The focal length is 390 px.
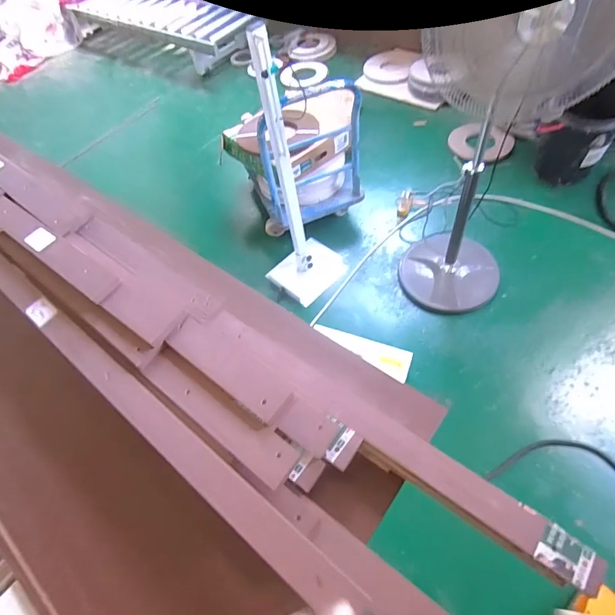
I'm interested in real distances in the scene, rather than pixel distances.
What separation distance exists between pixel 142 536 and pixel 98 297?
0.40 metres

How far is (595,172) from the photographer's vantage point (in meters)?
2.27

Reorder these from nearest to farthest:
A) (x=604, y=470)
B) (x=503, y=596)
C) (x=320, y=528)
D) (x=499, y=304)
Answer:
1. (x=320, y=528)
2. (x=503, y=596)
3. (x=604, y=470)
4. (x=499, y=304)

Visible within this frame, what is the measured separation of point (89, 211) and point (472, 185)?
127.8 centimetres

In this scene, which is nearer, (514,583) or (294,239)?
(514,583)

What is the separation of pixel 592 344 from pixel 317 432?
1.59 metres

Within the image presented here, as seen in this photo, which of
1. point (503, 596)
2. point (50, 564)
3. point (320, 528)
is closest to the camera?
point (320, 528)

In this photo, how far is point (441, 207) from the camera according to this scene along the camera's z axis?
221.2cm

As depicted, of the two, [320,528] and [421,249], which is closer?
[320,528]

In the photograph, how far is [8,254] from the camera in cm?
85.1

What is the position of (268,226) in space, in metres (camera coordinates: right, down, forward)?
(-0.212, -0.441, 2.123)

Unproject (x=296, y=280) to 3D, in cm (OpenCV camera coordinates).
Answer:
(-5.6, -13.1, 192.5)

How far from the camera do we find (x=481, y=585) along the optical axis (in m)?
1.10

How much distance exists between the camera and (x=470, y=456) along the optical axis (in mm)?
1519

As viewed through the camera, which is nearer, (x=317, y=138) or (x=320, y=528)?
(x=320, y=528)

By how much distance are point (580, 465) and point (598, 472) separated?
0.180ft

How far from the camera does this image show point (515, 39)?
93.7 centimetres

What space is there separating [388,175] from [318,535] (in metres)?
2.31

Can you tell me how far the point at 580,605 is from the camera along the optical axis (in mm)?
1099

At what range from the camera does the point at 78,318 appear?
0.74m

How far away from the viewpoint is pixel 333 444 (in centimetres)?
62.0

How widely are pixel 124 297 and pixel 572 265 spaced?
84.69 inches

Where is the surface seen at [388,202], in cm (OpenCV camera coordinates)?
(48.0, -62.3, 232.7)
